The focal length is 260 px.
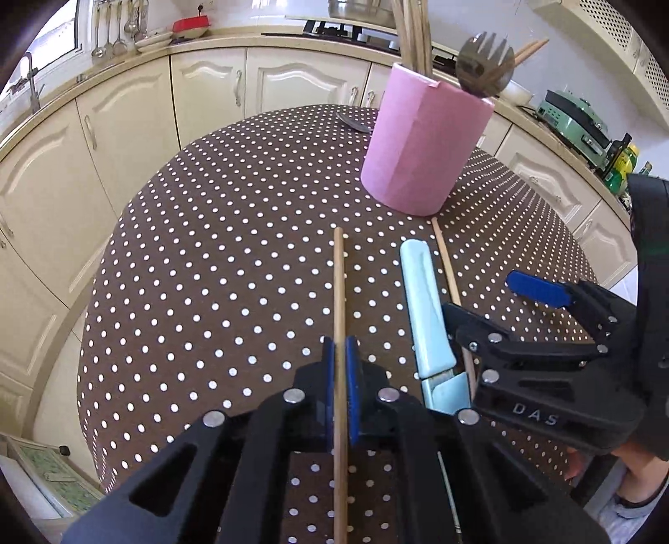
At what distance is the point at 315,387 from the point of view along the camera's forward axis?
8.4 cm

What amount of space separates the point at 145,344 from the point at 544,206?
1.614ft

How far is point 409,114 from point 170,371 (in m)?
0.203

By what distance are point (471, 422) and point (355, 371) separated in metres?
0.047

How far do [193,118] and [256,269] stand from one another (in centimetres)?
107.5

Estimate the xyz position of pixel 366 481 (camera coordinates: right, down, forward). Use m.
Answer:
(0.014, 0.094, 0.093)

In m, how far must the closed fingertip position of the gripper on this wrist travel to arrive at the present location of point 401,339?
0.037

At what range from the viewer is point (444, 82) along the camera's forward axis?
109 millimetres

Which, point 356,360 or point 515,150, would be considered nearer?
point 356,360

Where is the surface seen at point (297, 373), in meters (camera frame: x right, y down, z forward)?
(-0.015, 0.035, 0.093)

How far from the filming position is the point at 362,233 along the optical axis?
17.5cm

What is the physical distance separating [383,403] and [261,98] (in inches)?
35.68

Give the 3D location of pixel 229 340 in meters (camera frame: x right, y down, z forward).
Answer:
(-0.054, 0.030, 0.119)

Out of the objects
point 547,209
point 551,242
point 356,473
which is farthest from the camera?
point 547,209

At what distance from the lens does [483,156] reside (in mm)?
326

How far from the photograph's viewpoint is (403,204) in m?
0.191

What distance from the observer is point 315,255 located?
15.8cm

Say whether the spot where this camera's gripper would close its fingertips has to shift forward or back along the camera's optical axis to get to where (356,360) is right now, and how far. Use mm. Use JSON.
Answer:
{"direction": "back", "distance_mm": 30}

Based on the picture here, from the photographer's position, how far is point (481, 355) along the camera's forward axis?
0.109 m

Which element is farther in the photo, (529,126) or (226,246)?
(529,126)

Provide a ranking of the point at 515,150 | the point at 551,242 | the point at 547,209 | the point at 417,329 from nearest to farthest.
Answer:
the point at 417,329
the point at 551,242
the point at 547,209
the point at 515,150

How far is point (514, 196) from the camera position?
0.274 metres

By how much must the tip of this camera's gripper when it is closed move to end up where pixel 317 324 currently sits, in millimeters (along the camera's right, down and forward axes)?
(-10, -11, 2)

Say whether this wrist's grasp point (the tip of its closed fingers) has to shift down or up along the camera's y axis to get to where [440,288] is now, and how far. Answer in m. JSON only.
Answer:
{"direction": "up", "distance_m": 0.029}

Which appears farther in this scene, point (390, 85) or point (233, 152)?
point (233, 152)

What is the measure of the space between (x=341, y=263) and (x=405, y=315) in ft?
0.158

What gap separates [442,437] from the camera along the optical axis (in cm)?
6.2
